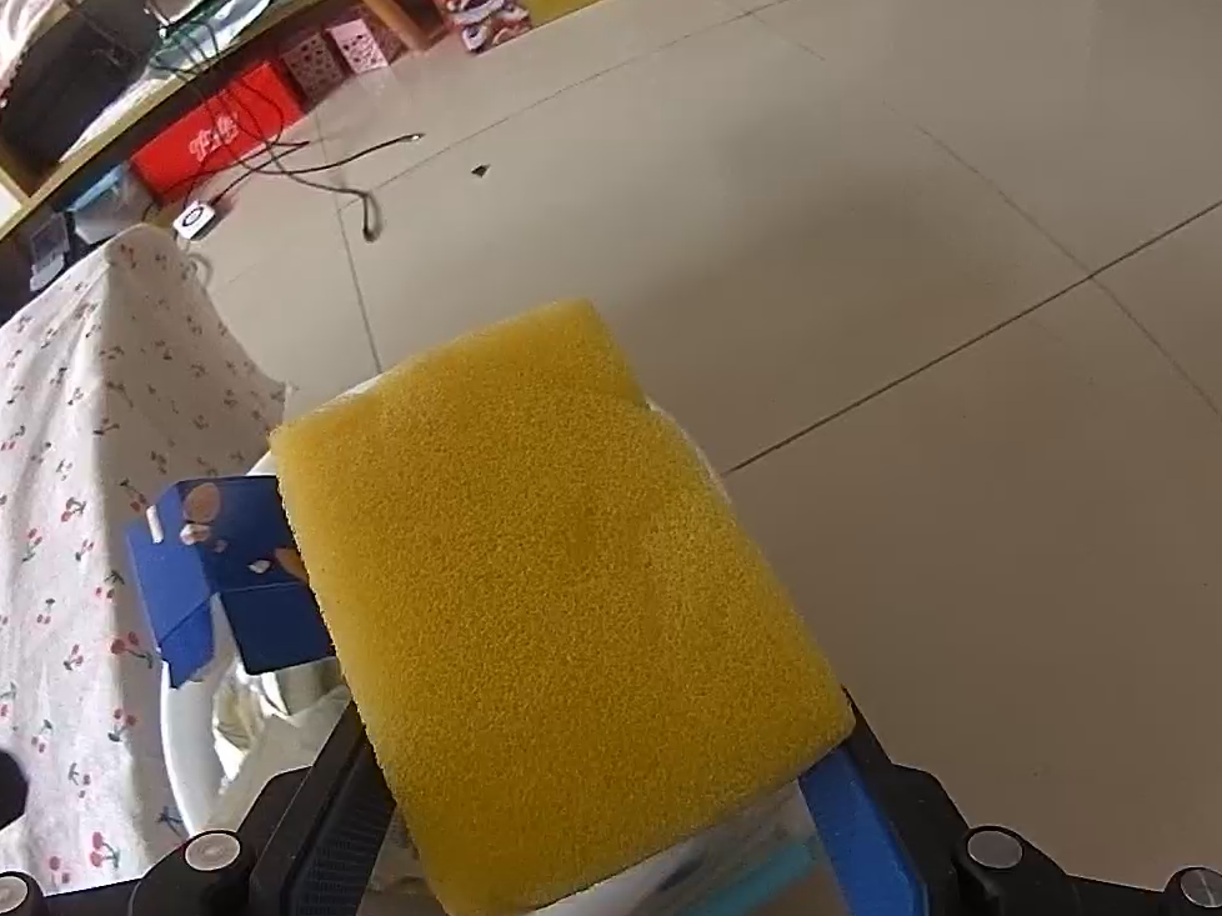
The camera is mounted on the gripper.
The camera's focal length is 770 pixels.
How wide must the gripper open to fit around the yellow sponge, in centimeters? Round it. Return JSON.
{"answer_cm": 6}
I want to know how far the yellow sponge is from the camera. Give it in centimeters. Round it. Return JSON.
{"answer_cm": 10}
